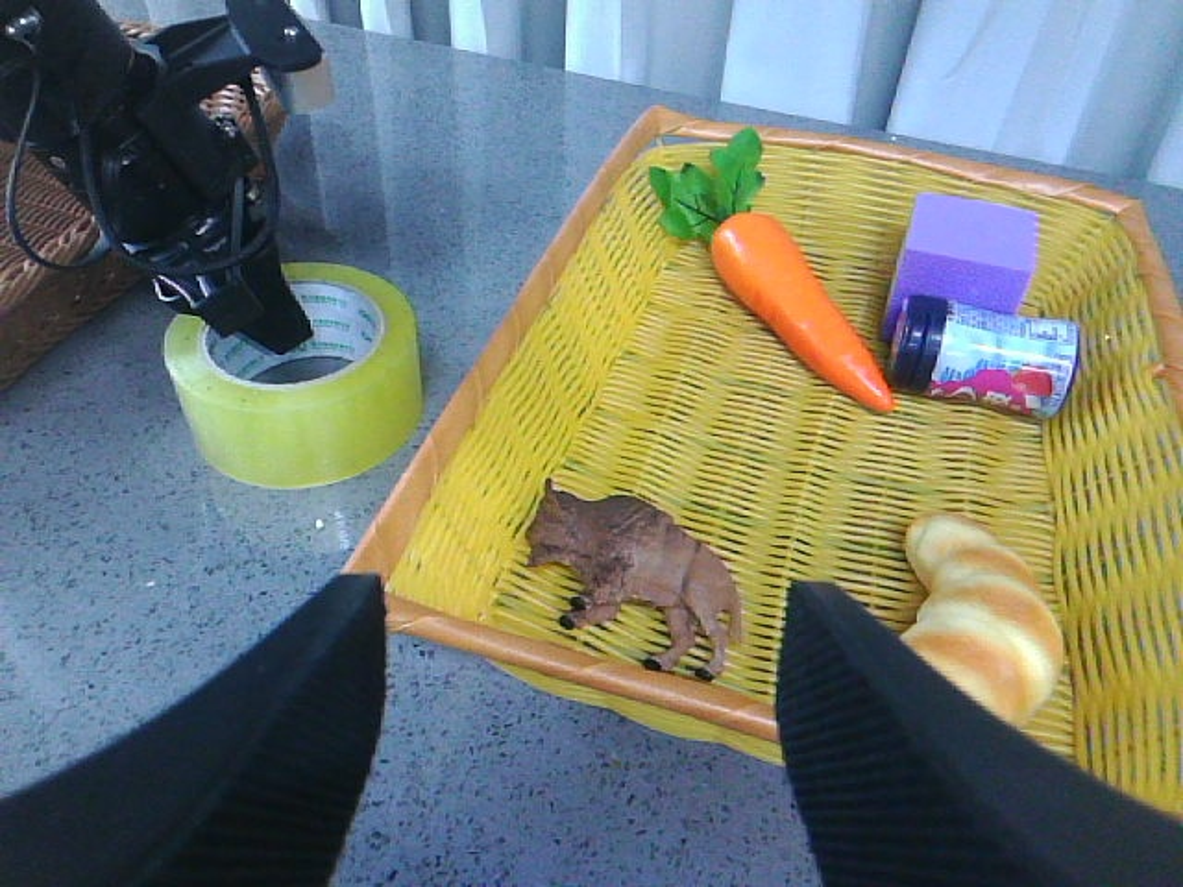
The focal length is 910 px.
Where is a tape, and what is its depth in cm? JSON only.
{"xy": [305, 416], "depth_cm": 38.8}
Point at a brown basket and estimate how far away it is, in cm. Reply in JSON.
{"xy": [47, 303], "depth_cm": 44.4}
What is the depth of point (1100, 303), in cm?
47.8
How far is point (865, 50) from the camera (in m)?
0.665
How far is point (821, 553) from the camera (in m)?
0.384
